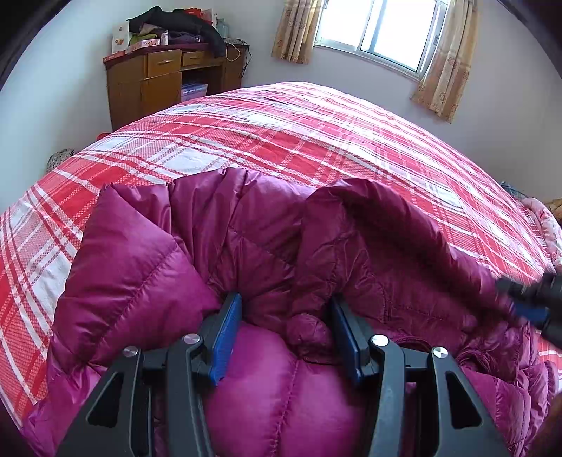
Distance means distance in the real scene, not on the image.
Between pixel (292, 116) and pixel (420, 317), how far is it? About 0.376 m apart.
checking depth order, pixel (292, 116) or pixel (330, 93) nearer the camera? I'd say pixel (292, 116).
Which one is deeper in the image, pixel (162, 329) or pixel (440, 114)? Pixel (440, 114) is more distant.
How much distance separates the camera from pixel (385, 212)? The camera is 0.105 m from pixel (385, 212).
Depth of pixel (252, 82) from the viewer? Maybe 1.659 m.
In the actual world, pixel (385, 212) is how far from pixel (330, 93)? Around 0.852 m, point to point.
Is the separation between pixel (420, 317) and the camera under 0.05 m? No
